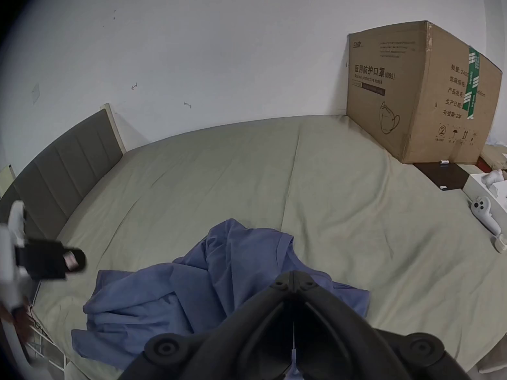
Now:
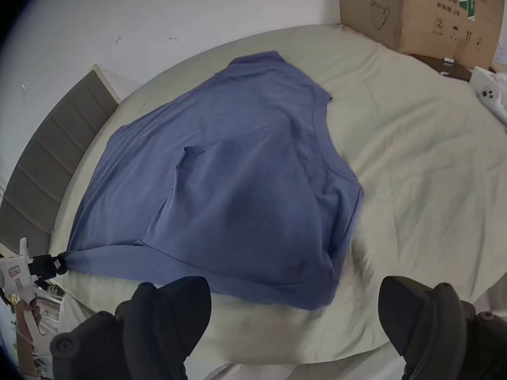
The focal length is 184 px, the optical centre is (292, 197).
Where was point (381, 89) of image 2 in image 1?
[393, 227]
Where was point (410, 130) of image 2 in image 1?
[416, 275]
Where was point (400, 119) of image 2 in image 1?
[408, 265]
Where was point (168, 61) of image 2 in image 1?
[178, 127]
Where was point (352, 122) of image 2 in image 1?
[373, 274]
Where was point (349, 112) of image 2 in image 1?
[370, 261]
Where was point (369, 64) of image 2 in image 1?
[381, 190]
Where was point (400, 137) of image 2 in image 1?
[408, 284]
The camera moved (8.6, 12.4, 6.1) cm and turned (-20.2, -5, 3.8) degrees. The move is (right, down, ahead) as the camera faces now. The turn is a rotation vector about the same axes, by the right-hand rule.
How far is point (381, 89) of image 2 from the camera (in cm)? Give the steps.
Match in image 1: (393, 227)
Lens distortion: too large to triangulate
Depth ≈ 27.4 cm
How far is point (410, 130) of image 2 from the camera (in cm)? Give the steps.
Match in image 1: (416, 275)
Lens distortion: too large to triangulate
Depth ≈ 21.4 cm
